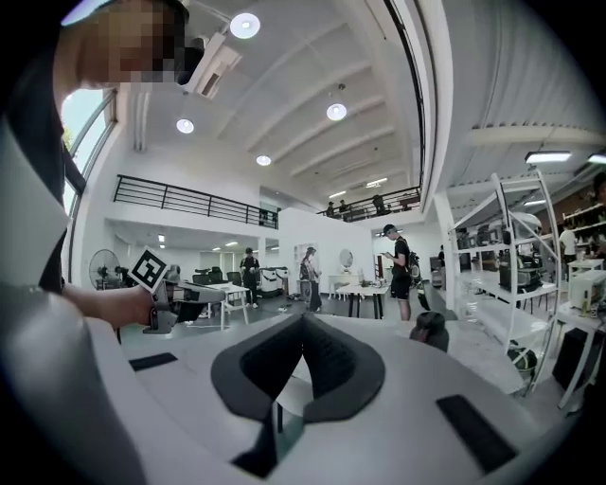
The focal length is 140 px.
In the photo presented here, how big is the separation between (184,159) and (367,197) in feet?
30.812

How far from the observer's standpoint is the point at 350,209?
5.922m

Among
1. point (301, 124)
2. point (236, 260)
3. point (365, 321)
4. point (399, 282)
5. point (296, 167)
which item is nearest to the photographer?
point (365, 321)

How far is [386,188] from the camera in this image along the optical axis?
7873 millimetres

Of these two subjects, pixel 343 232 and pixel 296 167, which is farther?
pixel 296 167

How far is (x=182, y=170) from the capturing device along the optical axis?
3435 mm

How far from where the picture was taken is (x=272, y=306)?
142.65 inches

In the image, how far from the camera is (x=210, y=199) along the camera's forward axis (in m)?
4.161

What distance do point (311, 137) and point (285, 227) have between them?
12.562ft

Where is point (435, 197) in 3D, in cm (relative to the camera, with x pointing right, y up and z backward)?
(261.8, 94.0, -220.0)

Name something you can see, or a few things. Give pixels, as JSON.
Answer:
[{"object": "jar", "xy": [431, 329]}]

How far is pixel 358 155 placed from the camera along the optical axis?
5.693 meters

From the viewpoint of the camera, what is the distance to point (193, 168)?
3728 mm

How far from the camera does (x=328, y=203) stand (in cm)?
1004.8

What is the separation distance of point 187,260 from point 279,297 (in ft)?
19.999

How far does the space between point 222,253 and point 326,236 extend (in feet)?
23.402

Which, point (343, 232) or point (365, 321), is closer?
point (365, 321)

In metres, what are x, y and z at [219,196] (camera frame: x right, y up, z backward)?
(-2.998, 1.682, -4.460)
